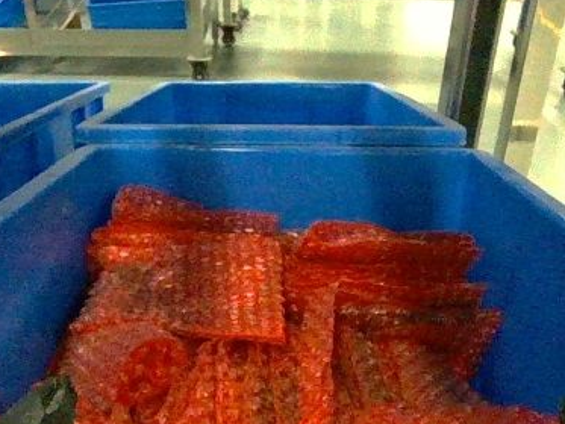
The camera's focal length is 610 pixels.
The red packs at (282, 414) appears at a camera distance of 31.0 centimetres.
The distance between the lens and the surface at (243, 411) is 31.1 centimetres.
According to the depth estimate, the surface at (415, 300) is 43.7 centimetres from the camera.
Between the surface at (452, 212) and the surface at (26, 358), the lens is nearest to the surface at (26, 358).
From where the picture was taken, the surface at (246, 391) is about 32.7 centimetres away.
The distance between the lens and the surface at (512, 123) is 80.8 centimetres.
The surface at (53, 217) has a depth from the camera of 40.7 centimetres.
